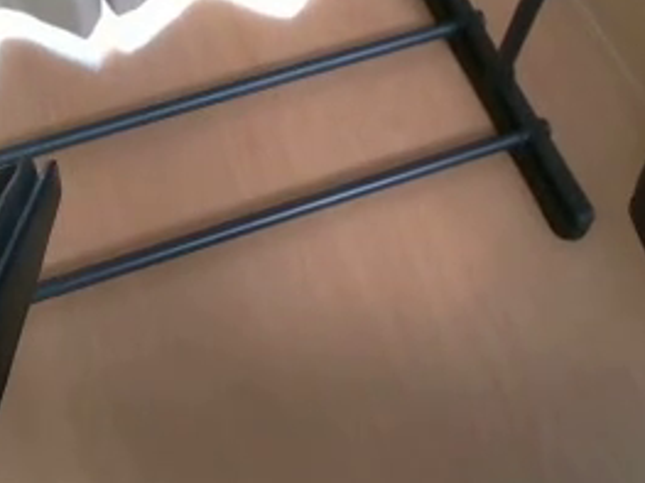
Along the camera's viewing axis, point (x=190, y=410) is 78.2cm out.
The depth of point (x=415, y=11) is 101.1cm.
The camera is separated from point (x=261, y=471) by 76.1cm.
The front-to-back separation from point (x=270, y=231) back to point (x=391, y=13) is 13.8cm.
